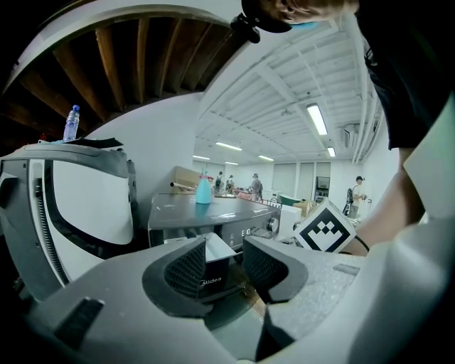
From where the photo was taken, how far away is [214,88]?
4.478 feet

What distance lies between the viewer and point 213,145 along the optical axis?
446.8 centimetres

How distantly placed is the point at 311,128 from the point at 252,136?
6.144ft

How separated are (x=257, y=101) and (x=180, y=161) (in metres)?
1.95

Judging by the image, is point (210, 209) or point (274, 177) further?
point (274, 177)

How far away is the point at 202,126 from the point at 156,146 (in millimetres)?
2217

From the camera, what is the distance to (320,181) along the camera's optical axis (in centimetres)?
429.2

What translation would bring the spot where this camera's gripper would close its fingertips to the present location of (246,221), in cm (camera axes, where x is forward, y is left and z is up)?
(26.6, -6.2, -8.9)

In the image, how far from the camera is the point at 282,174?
5227 millimetres

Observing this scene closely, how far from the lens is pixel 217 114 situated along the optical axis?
2.51m

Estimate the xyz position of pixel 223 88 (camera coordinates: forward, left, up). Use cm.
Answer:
(136.5, 4.5, 147.8)

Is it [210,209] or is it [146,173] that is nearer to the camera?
[210,209]

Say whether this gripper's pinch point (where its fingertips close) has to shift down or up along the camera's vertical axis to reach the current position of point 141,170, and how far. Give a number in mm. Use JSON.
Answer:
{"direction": "up", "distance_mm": 217}

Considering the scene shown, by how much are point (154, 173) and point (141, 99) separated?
1058mm

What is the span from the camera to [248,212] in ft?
1.49

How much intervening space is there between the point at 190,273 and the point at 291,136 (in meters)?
4.00

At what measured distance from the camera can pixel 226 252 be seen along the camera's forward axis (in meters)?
0.23

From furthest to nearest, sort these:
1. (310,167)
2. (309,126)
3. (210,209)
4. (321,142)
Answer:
(310,167)
(321,142)
(309,126)
(210,209)

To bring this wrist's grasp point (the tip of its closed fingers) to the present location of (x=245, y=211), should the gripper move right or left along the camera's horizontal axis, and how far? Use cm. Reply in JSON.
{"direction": "right", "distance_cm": 7.2}

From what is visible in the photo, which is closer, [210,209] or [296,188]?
[210,209]

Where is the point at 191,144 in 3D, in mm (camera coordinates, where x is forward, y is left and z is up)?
(1731, 609, 663)

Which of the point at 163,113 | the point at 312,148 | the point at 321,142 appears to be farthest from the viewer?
the point at 312,148

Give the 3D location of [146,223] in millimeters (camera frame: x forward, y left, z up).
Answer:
(1330, 1216, -617)

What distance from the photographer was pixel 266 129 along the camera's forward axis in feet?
9.68

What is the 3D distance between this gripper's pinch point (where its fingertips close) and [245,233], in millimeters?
301

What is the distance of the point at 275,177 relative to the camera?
17.767 ft

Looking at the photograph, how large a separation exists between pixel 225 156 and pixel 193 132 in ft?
10.19
